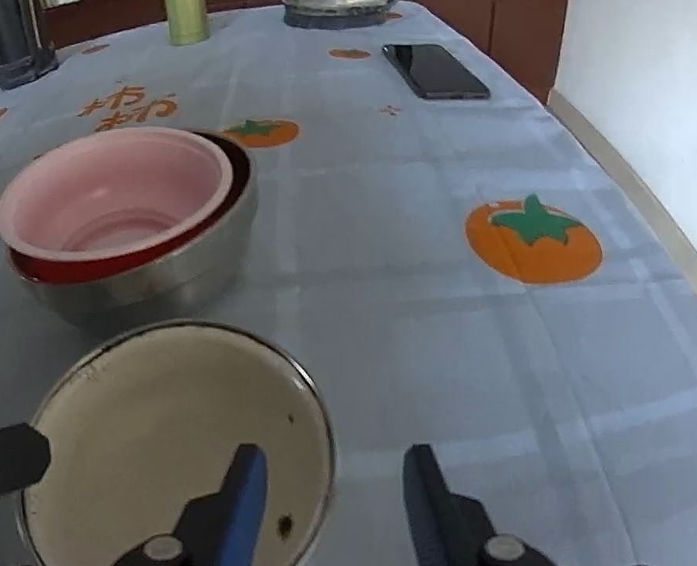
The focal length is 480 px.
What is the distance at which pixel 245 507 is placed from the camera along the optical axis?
89 mm

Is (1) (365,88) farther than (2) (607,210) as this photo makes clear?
Yes

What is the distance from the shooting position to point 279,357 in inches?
5.98

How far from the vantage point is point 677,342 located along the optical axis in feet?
0.698

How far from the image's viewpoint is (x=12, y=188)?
0.628 ft

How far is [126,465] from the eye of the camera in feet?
0.505

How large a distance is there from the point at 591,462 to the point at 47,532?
20.4 centimetres

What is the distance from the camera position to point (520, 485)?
0.163 m

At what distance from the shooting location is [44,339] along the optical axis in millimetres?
217

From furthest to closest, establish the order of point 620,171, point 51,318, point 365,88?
point 620,171 > point 365,88 > point 51,318

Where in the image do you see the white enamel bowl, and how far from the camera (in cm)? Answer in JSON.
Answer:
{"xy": [179, 457], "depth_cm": 16.1}

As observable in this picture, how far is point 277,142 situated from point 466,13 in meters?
2.211

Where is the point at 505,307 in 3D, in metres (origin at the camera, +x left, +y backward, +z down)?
(-0.079, -0.230, 0.011)

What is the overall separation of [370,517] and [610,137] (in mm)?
2202

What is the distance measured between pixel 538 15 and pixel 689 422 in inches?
98.80

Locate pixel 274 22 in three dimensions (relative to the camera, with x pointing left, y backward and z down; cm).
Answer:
(11.3, -67.9, -42.1)

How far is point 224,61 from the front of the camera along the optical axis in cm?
53.0

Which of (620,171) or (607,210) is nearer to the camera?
(607,210)

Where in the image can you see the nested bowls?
(128, 231)
